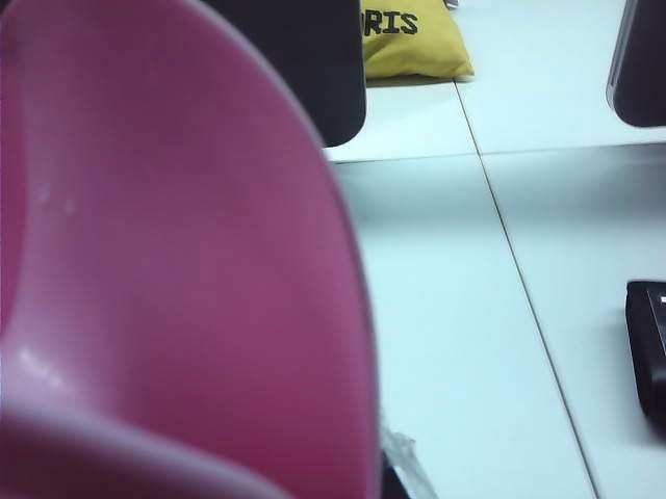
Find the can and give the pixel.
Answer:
(178, 270)

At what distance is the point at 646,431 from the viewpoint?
0.713ft

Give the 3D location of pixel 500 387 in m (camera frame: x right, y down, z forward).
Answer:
(0.083, 0.072, 0.244)

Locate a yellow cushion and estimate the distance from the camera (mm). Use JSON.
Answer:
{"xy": [411, 41], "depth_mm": 578}

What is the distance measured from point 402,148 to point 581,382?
0.288 meters

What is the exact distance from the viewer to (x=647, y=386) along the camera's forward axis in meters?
0.219

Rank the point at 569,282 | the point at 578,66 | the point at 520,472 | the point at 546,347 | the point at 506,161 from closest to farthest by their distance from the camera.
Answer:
the point at 520,472 < the point at 546,347 < the point at 569,282 < the point at 506,161 < the point at 578,66

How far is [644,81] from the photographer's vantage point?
0.383 m

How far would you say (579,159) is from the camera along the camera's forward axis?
416 mm

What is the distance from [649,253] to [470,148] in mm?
189

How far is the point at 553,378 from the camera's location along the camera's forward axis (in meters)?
0.245

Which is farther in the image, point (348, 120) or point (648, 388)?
point (348, 120)

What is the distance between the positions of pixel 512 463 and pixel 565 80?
1.621 feet

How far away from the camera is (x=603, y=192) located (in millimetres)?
372

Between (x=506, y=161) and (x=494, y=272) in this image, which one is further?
(x=506, y=161)

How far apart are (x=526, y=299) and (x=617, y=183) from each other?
0.163m

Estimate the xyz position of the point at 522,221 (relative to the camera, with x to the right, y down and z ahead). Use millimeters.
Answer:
(137, -19, 353)

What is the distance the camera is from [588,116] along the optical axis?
48.0cm

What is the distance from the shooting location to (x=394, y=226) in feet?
1.202
